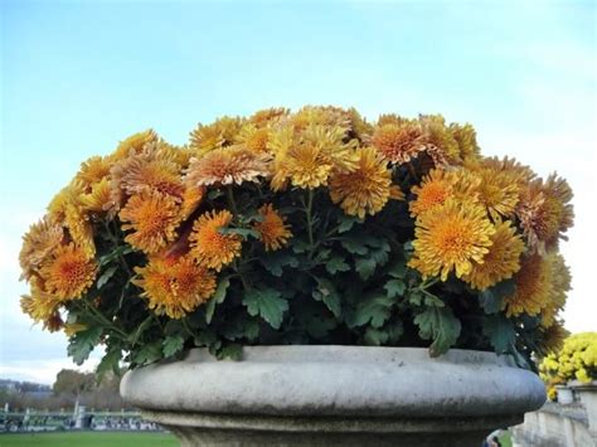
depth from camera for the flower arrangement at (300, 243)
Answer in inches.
43.4 in

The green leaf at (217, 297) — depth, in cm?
106.3 cm

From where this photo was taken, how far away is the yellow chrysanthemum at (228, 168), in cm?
107.2 cm

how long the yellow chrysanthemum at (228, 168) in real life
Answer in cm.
10.1 cm

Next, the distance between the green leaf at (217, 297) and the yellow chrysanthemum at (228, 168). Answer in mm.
155 mm

